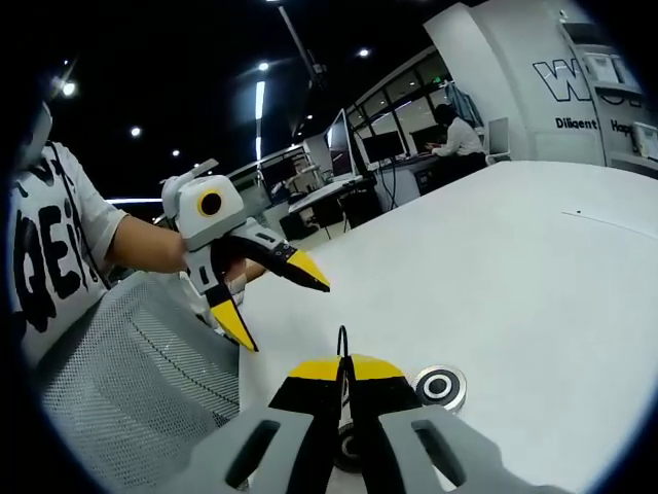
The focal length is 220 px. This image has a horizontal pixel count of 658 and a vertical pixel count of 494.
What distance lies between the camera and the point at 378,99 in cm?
358.5

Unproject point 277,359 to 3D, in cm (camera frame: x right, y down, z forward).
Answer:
(-7.5, 12.8, 23.1)

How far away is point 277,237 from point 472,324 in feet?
0.71

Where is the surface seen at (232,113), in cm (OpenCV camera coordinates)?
(-177.5, -231.4, 275.2)

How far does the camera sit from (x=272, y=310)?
34.6 centimetres

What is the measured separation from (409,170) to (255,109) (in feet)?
9.17

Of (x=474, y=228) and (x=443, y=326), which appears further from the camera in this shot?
(x=474, y=228)

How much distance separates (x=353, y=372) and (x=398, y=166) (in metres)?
2.27

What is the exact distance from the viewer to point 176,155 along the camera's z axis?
2908 mm

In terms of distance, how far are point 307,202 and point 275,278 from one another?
0.29 meters

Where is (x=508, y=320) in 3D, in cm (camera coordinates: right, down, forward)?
(15.7, 6.3, 15.0)

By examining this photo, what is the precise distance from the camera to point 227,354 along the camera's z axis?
26.0 cm

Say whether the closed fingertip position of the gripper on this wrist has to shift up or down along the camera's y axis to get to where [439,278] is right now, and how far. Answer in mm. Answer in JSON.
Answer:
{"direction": "up", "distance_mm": 29}

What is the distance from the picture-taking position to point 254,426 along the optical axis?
0.146 feet

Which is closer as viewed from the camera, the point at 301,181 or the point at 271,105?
the point at 271,105

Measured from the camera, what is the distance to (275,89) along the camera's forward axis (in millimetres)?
2552

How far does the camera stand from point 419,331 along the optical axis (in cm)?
19.5

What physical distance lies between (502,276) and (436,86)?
3695mm

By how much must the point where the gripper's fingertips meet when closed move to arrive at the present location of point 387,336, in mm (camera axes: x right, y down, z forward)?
(45, 23, 83)

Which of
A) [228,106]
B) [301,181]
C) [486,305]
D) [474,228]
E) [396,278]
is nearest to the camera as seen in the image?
[486,305]

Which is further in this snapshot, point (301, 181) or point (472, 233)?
point (301, 181)

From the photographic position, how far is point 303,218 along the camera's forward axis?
12.158ft

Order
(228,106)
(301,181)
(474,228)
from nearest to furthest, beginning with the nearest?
(474,228) < (228,106) < (301,181)

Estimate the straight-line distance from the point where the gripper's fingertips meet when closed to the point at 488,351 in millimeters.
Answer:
122

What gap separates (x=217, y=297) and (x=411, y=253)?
29.2cm

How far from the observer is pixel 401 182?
2060 mm

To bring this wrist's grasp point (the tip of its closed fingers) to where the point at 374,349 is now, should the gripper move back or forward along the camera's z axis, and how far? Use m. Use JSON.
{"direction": "forward", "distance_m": 0.072}
